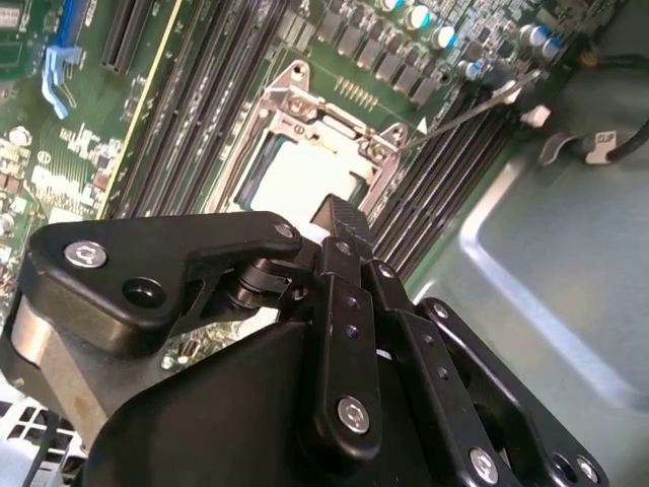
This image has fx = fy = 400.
Operator: Tell me the distance from the viewpoint to the point at column 308, row 424. In m, please. No need to be exact.
Robot: 0.06
Operator: Tell me the distance from the viewpoint to the point at column 383, row 96. In m, please. No need to be exact.
Robot: 0.19
Operator: Tell me the distance from the viewpoint to the point at column 218, row 337. In m, please. No need to be exact.
Robot: 0.24
Operator: Tell me the distance from the viewpoint to the point at column 309, row 368. In m, please. No need to be exact.
Robot: 0.07
